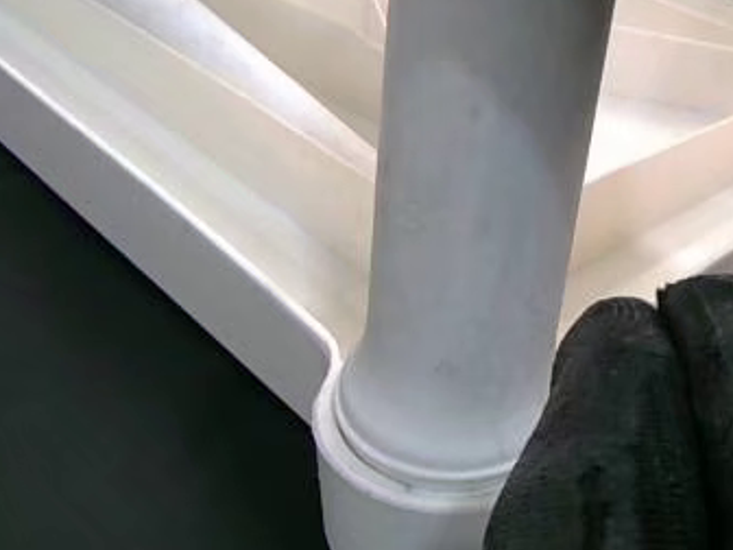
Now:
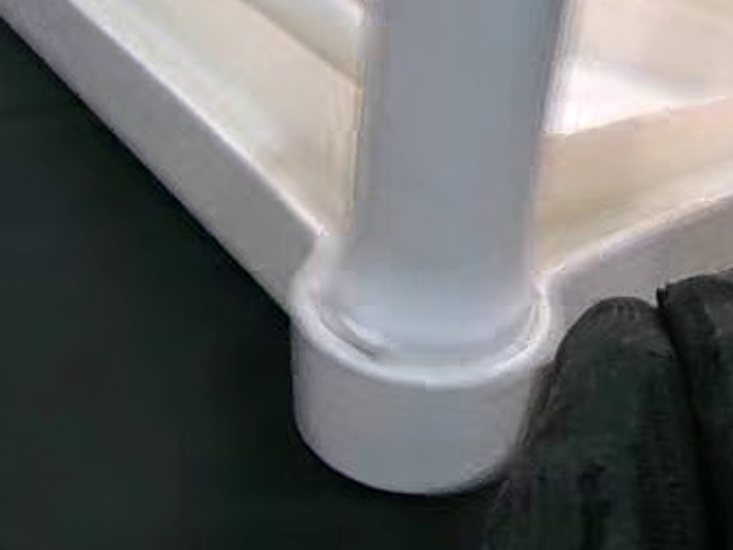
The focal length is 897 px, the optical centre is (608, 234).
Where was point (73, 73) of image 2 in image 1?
[26, 127]
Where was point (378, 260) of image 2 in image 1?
moved
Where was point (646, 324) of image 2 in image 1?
on the gripper
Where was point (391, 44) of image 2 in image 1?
moved
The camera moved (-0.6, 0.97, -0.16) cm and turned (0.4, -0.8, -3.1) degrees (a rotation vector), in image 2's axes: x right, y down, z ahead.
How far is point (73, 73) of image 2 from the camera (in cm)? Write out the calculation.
In image 1: (26, 127)
Lens distortion: small
Without the rotation = (26, 127) rotated by (-0.4, 0.8, 3.1) degrees = (51, 104)
Parallax in y = 104 - 73 = 31 px
Pixels from centre = 104 - 234 = -130 px
Depth = (focal length * move down - pixels from centre * move ahead) / parallax = (897 * 0.97 - (-130) * (-0.16)) / 31 = (870.09 - 20.8) / 31 = 849.29 / 31 = 27.4 cm
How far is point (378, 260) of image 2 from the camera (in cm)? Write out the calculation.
In image 1: it moved, so can't triangulate
Depth by eye ≈ 17.3 cm
